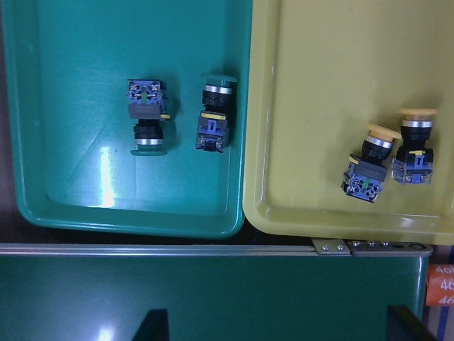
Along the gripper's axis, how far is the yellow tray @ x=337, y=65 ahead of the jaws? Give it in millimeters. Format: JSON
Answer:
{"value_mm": 269}
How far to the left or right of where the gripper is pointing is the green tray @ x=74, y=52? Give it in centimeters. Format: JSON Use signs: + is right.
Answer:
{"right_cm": -21.2}
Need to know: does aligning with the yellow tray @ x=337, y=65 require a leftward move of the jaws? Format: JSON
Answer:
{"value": false}
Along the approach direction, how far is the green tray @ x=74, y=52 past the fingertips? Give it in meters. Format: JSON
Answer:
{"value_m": 0.271}
